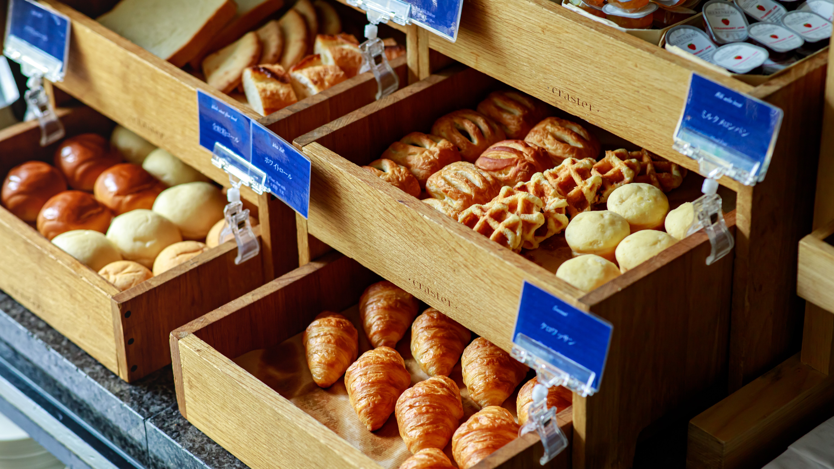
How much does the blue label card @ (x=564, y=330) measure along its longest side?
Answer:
I'd put the blue label card @ (x=564, y=330) at 7.9 cm.
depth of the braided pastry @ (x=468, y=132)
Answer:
Maybe 129.3 cm.
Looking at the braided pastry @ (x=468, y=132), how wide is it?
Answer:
Just about 4.8 cm.
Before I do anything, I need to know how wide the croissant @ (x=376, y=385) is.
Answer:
About 5.2 cm.
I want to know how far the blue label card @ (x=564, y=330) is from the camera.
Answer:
It's about 103.1 cm away.
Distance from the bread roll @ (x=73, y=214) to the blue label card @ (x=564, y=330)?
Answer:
Close to 63.9 cm.
